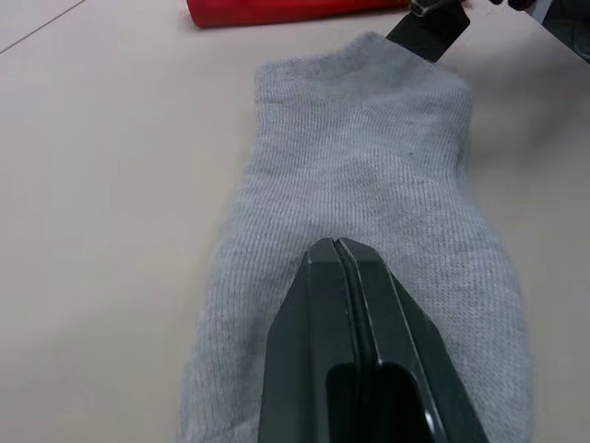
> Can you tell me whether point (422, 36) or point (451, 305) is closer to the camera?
point (451, 305)
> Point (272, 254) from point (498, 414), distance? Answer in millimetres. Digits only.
60
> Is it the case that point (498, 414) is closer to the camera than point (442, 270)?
yep
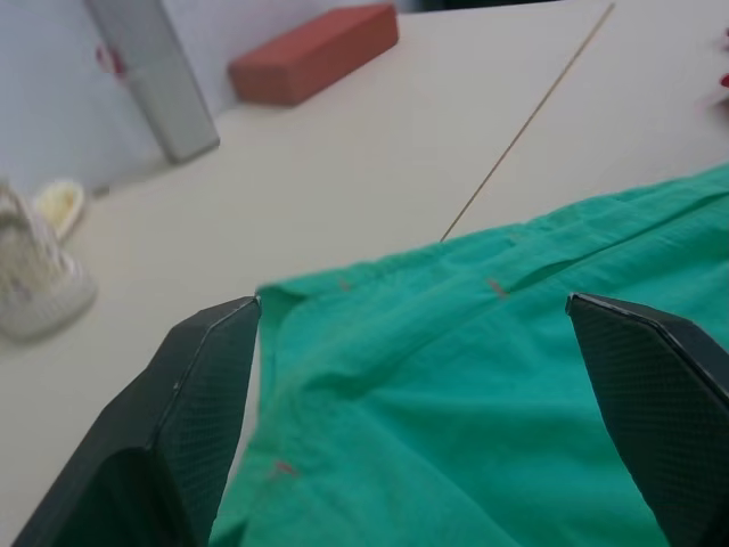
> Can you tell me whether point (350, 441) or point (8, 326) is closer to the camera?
point (350, 441)
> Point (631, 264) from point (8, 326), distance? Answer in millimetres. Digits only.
423
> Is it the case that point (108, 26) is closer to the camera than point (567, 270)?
nope
